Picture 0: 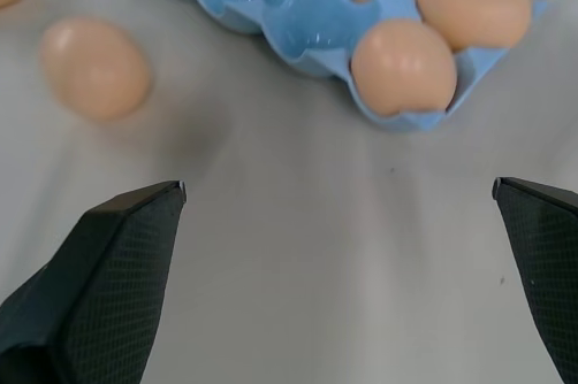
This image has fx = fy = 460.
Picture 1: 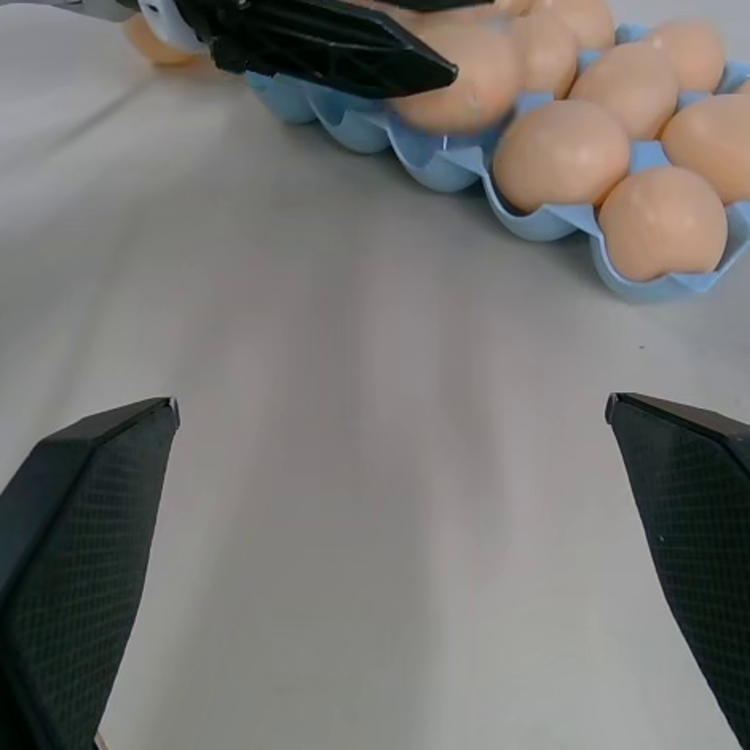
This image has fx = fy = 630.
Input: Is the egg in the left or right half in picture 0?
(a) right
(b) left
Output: b
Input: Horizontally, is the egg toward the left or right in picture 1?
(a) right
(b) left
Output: a
